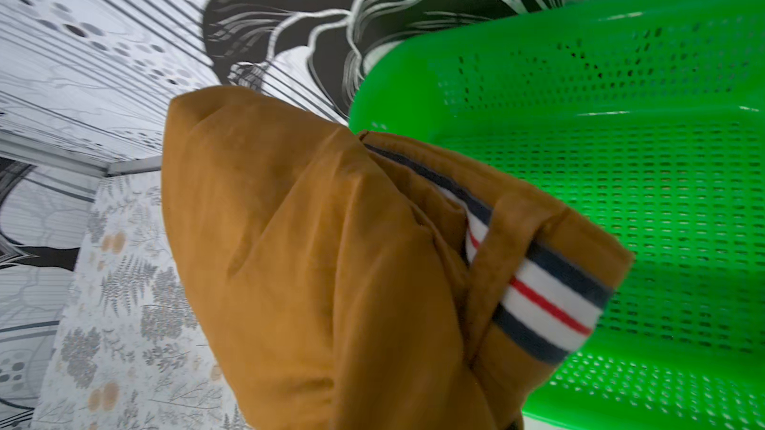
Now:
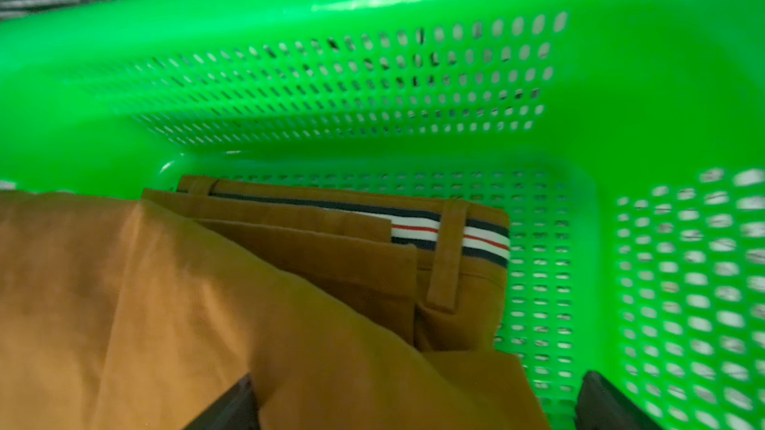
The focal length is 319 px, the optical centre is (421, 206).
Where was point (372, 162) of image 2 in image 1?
[593, 119]
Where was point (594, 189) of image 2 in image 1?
out of view
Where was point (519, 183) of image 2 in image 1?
[716, 130]
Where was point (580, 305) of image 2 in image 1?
out of view
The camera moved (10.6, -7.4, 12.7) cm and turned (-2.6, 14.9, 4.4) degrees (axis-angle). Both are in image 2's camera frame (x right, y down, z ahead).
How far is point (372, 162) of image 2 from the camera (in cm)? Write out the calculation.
Same point in image 1: (593, 119)
Lens distortion: small
With the camera's turn undone = (593, 119) rotated by (2.6, -14.9, -4.4) degrees = (492, 103)
Shift in x = 492 - 372 = 120 px
Pixels from centre = 492 - 421 = 71 px
Depth = (focal length · move right - pixels from centre · move ahead) / shift = (319 · 10.6 - 71 · 12.7) / 120 = (3381.4 - 901.7) / 120 = 2479.7 / 120 = 20.7 cm
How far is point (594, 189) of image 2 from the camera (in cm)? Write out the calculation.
Same point in image 1: out of view, so can't triangulate
Depth ≈ 17.5 cm
